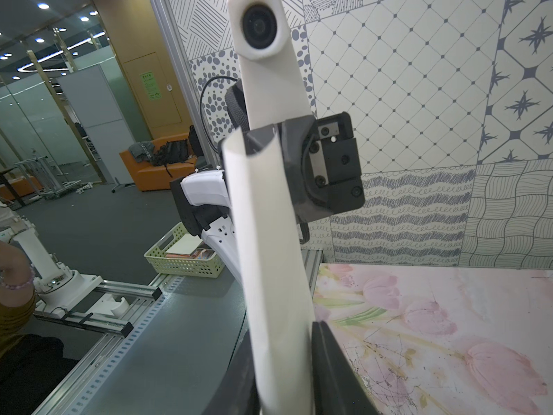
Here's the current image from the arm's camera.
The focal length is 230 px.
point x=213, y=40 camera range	57.9 centimeters
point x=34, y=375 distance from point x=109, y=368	28.0 centimeters
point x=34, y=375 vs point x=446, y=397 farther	point x=34, y=375
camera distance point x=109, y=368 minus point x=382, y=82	11.0 centimeters
